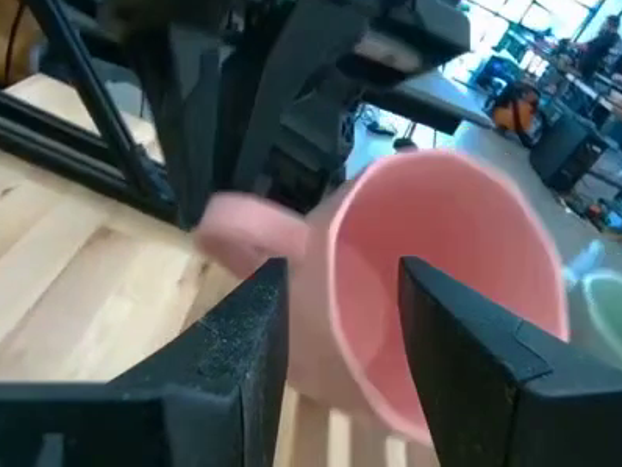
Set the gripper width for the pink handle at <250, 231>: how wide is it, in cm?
3.1 centimeters.
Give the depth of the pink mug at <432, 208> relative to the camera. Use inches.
7.3 inches.
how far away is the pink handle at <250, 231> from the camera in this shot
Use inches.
6.1 inches.
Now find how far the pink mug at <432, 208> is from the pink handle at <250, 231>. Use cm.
7.0 centimeters.
